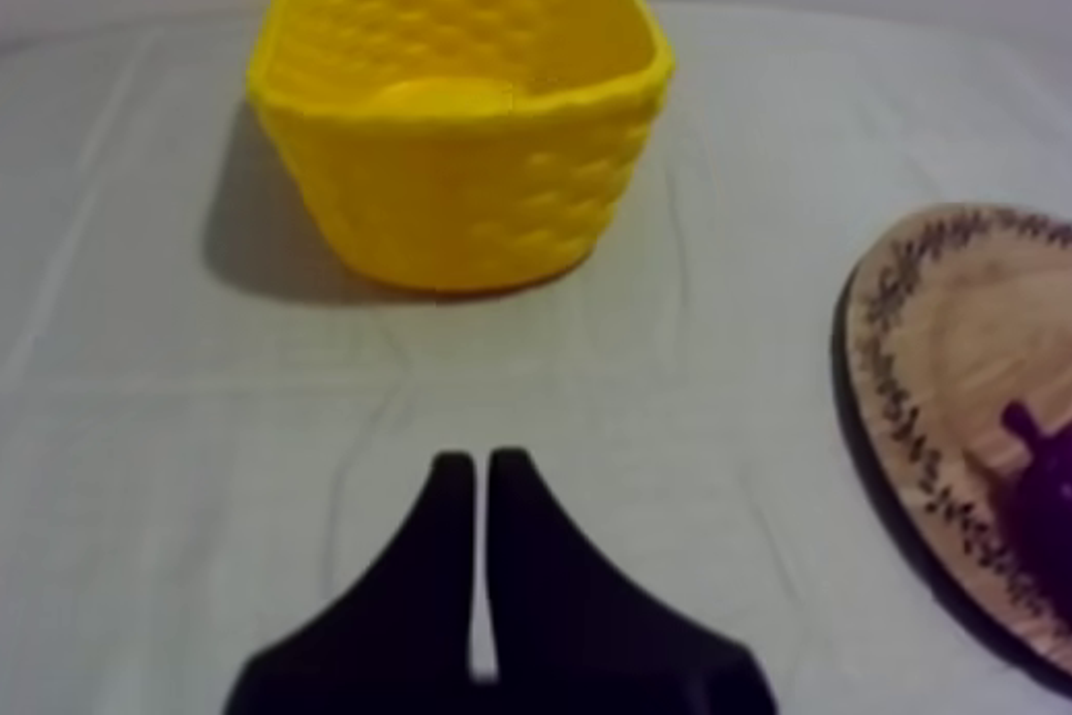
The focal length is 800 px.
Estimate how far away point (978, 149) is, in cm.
50.0
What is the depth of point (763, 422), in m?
0.343
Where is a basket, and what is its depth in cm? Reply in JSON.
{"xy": [457, 147], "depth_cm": 31.8}
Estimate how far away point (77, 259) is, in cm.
43.1
